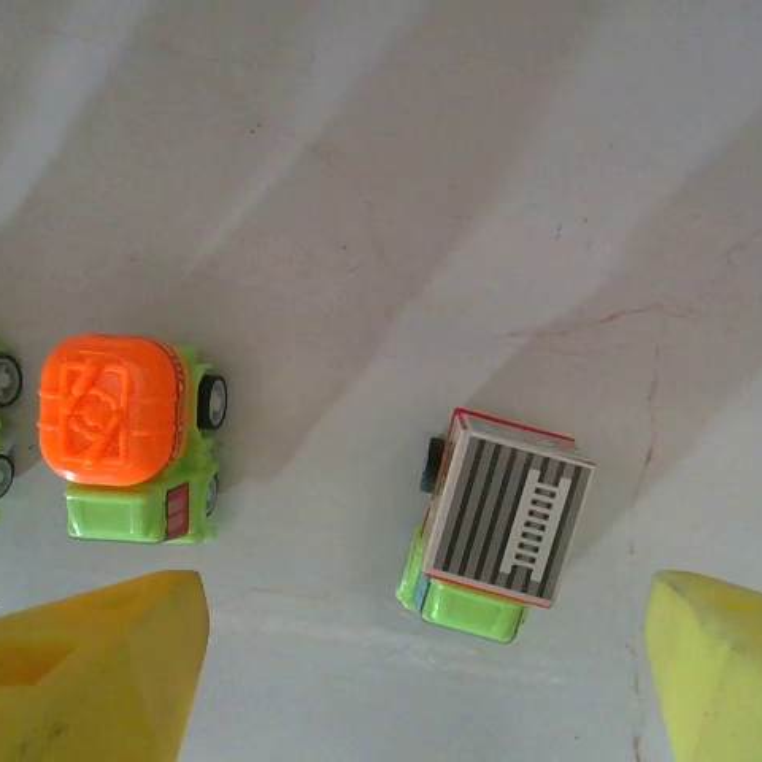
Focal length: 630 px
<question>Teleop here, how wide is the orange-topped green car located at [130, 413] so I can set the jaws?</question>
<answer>Roughly 0.036 metres.</answer>
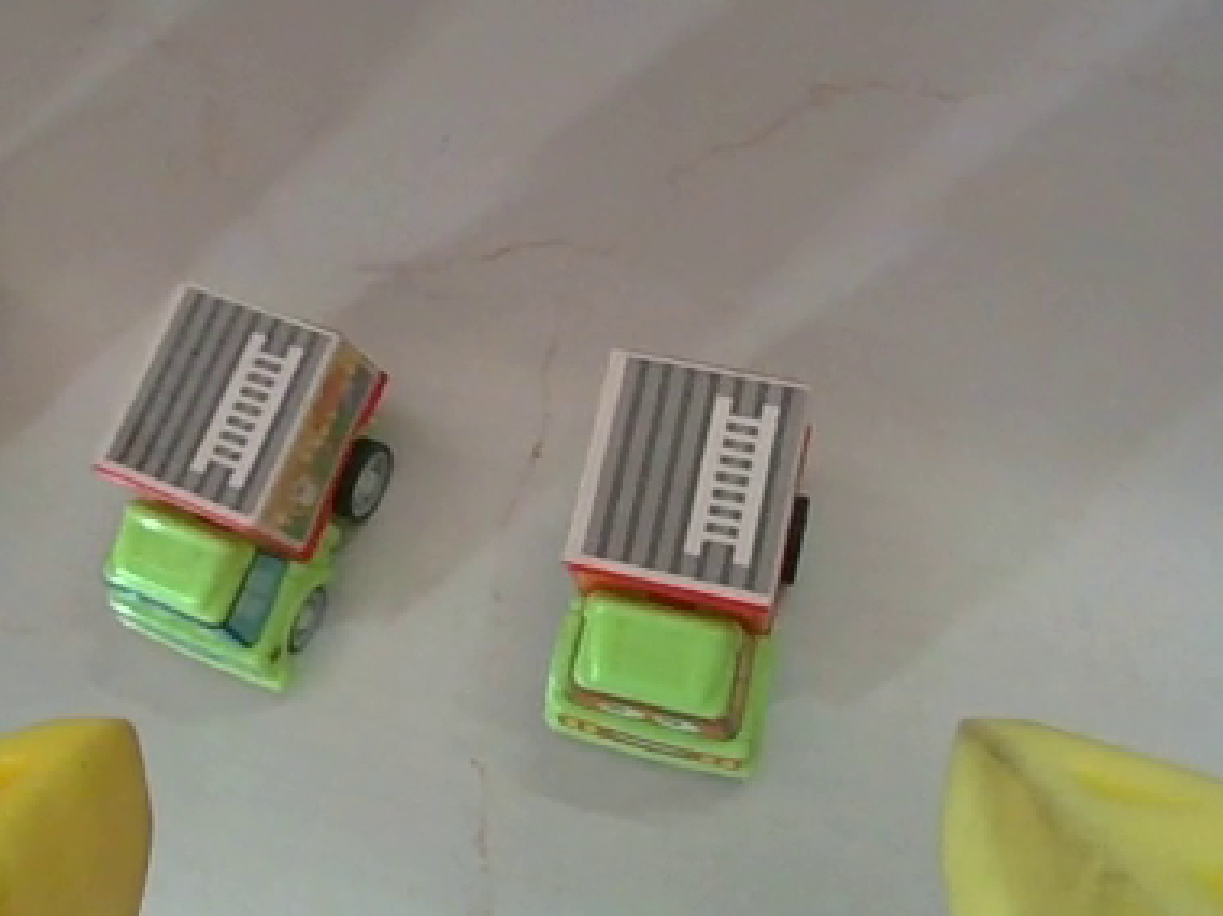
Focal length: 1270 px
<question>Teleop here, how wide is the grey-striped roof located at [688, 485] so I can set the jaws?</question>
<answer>Roughly 0.025 metres.</answer>
